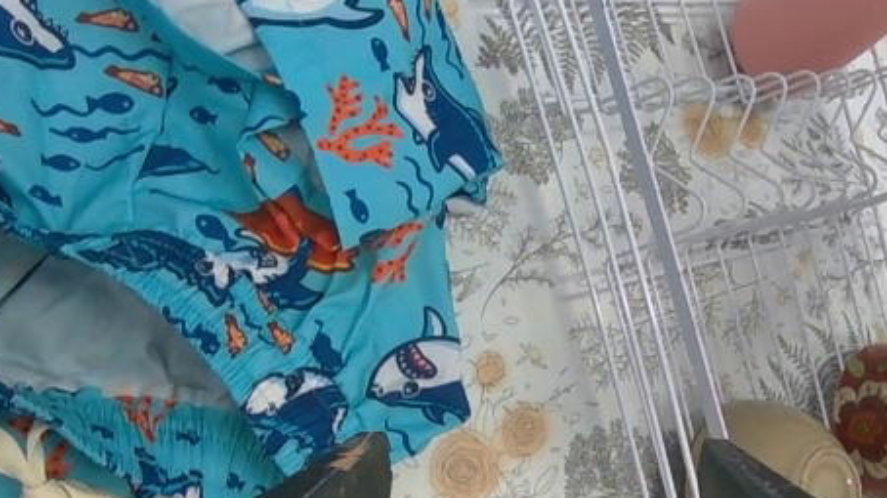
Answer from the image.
To drag the pink cup toward the centre of the photo, which way should it be pulled, left or right?
A: right B: left
Answer:
B: left
If the camera rolled a half turn around its lens axis, which side of the image would the pink cup be on, left or right?
A: left B: right
Answer:
A: left
